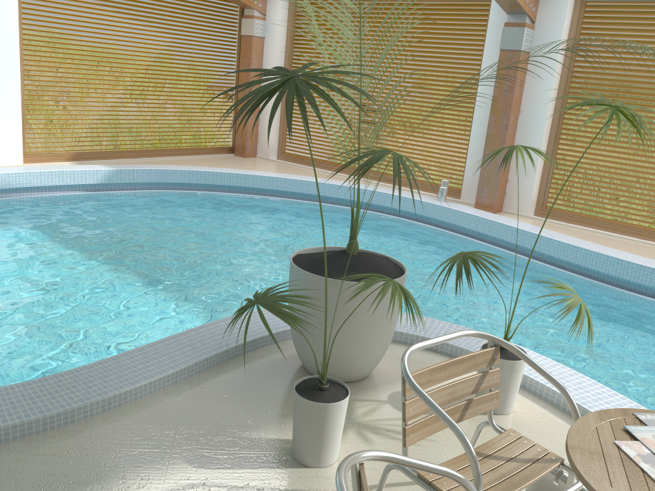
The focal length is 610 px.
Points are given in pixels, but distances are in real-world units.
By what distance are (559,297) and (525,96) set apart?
134 inches

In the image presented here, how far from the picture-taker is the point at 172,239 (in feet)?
22.0

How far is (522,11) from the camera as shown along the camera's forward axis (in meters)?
7.81

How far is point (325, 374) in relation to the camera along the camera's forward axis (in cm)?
265

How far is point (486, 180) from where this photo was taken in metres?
8.55

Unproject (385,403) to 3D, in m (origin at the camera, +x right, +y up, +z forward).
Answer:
(0.31, -0.84, 3.27)

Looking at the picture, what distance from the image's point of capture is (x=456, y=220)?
27.0 feet

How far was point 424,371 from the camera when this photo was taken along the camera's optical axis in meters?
2.18

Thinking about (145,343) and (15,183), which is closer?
(145,343)

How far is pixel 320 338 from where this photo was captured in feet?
10.7

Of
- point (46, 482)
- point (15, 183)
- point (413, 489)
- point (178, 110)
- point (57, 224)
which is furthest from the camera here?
point (178, 110)

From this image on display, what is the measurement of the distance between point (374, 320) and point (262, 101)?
1.54 meters

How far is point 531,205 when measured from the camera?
855cm

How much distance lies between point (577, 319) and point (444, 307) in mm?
2630

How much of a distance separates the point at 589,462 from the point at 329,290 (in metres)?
1.70

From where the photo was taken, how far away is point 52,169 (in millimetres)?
8115

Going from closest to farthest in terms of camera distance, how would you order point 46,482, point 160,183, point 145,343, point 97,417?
1. point 46,482
2. point 97,417
3. point 145,343
4. point 160,183

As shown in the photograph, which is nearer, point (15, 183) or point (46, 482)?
point (46, 482)

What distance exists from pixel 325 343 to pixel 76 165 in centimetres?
715

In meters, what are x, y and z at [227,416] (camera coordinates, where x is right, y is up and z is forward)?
(-0.49, -0.84, 2.99)

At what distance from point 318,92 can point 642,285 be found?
5630 mm

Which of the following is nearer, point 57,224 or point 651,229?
point 57,224

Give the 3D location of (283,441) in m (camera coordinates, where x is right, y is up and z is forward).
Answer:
(-0.20, -0.91, 2.84)
